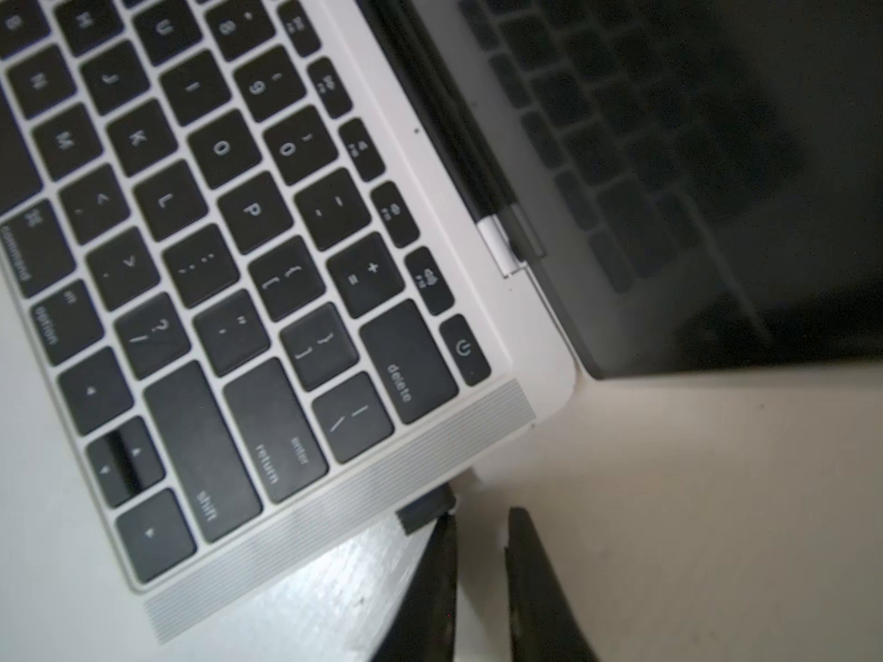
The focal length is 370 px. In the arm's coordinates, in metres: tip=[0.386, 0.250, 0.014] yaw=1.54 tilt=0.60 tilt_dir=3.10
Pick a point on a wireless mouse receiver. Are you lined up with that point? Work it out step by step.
Wireless mouse receiver: pixel (426, 507)
Where the gripper would land, going straight down: (472, 537)
Error right in the picture ~ -0.012 m
Error up in the picture ~ 0.009 m
Picture right, in the arm's axes = (cos(yaw), sin(yaw)) = (cos(1.54), sin(1.54)) = (0.031, 1.000)
Picture up, in the arm's axes = (-sin(yaw), cos(yaw)) = (-1.000, 0.031)
Move = error right * picture right + error up * picture up = -0.012 * (0.031, 1.000) + 0.009 * (-1.000, 0.031) = (-0.009, -0.012) m
Target = tip + move = (0.386, 0.250) + (-0.009, -0.012) = (0.377, 0.238) m
Length of the move = sqrt((-0.009)**2 + (-0.012)**2) = 0.015 m
Lined up (within 0.02 m)? 0.015 < 0.02, so yes
